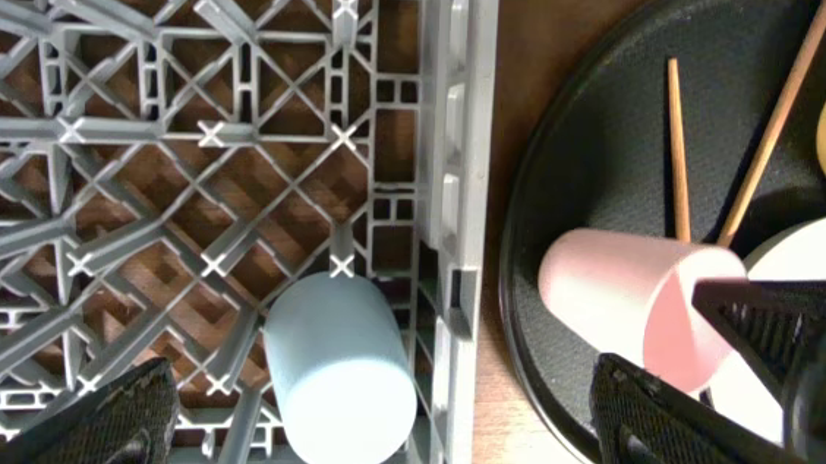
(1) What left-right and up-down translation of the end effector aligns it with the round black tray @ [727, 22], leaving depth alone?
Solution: 8.2 inches to the right, then 2.0 inches up
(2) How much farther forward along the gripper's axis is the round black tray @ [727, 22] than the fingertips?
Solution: ~9.5 inches
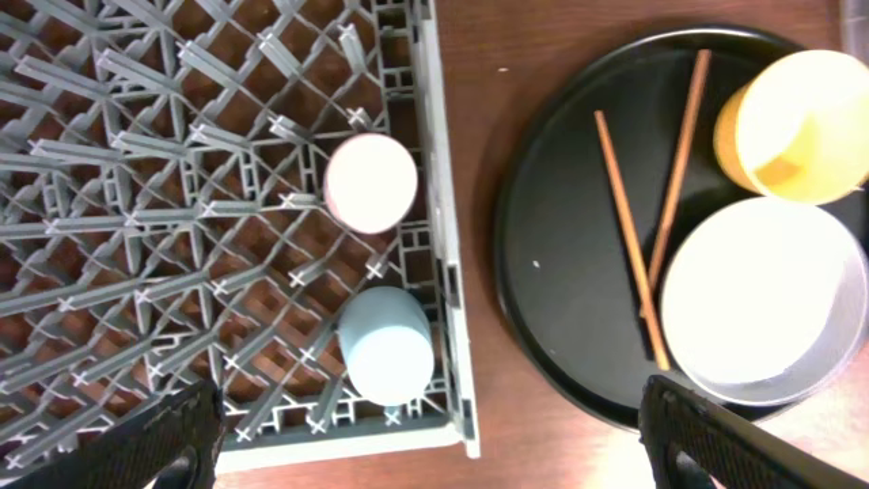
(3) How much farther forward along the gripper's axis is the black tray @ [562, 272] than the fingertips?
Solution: ~10.9 inches
